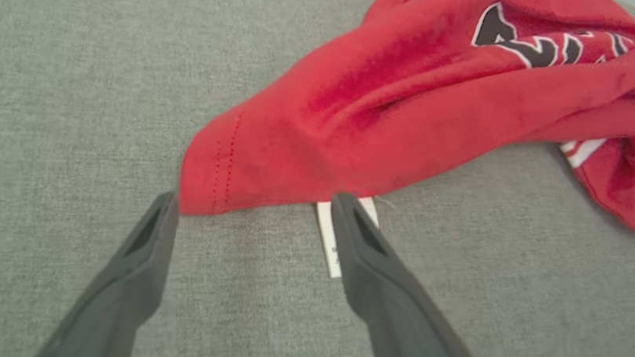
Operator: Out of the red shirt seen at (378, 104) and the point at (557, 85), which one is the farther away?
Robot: The point at (557, 85).
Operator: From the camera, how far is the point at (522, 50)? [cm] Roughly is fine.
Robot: 22 cm.
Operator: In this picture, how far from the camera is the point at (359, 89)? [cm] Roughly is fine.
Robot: 16 cm.
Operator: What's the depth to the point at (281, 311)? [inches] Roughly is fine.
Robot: 5 in.
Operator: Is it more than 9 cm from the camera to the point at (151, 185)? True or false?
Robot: True.
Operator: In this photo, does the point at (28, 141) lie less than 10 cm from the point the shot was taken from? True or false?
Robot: False.
